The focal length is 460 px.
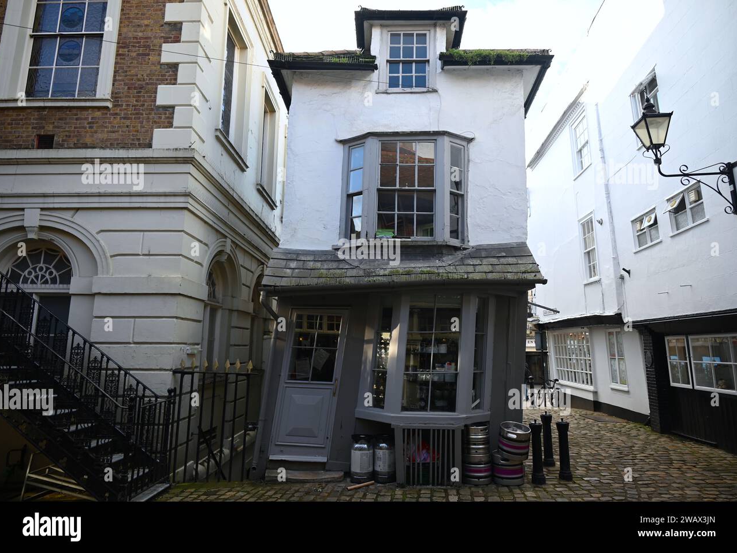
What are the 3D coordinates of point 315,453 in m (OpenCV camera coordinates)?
(-0.89, 2.94, 7.62)

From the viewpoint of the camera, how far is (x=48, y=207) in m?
8.05

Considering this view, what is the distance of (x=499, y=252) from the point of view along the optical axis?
804 cm

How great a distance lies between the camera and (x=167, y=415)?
693cm

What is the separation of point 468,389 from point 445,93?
18.4 ft

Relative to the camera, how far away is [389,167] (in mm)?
8546

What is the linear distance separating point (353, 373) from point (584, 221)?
35.7ft

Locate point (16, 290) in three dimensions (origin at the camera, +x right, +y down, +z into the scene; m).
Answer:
(-5.27, 0.21, 6.89)

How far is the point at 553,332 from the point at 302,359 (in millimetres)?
13203

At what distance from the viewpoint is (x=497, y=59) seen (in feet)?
28.7

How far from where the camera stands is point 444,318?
7.63 meters

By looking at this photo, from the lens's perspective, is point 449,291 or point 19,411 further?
point 449,291

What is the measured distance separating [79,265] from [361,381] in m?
5.25

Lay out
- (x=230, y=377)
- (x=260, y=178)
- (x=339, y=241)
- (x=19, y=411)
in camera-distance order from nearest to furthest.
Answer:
(x=19, y=411) → (x=339, y=241) → (x=230, y=377) → (x=260, y=178)

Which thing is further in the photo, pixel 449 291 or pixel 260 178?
pixel 260 178

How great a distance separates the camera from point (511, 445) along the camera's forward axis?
7013 mm

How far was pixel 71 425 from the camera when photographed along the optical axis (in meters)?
6.42

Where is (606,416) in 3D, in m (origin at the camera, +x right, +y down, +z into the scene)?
(7.01, 4.14, 13.53)

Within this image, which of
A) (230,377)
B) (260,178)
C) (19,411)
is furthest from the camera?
(260,178)

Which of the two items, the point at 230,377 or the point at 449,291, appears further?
the point at 230,377

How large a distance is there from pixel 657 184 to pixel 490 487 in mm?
8275

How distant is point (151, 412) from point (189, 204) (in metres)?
3.53

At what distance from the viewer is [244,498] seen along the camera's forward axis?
6.43 metres
